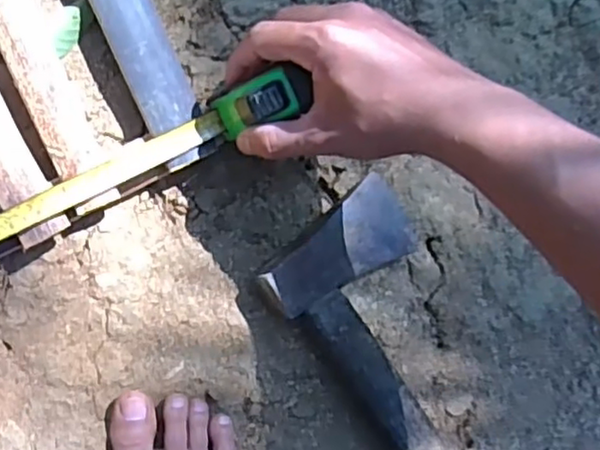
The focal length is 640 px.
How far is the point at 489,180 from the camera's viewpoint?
0.36 meters

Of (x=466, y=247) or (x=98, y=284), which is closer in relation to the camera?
(x=98, y=284)

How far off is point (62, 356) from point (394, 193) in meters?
0.28

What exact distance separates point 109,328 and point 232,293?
95mm

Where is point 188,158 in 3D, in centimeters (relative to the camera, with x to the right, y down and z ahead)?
(-7.9, -4.6, 44.1)

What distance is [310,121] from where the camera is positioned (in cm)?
39.9

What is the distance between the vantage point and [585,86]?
597 mm

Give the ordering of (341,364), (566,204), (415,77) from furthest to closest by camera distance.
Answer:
(341,364) → (415,77) → (566,204)

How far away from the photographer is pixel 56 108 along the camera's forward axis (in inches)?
15.73

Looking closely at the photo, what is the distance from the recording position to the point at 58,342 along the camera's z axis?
0.43 meters

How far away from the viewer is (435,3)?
20.82 inches

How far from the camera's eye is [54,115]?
0.40 m

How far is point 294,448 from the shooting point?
490mm

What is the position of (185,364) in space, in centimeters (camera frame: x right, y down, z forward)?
(-8.6, 10.3, 46.1)

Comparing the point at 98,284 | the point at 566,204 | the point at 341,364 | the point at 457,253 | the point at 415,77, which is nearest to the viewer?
the point at 566,204

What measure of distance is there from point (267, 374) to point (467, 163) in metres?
0.21

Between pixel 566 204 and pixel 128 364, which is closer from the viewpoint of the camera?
pixel 566 204

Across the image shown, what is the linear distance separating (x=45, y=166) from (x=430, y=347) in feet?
1.10

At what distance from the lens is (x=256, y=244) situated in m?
0.48

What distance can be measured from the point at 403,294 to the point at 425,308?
2.8 cm

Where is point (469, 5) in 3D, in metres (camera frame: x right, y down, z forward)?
(0.119, -0.166, 0.544)

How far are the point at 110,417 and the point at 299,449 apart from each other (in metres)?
0.15
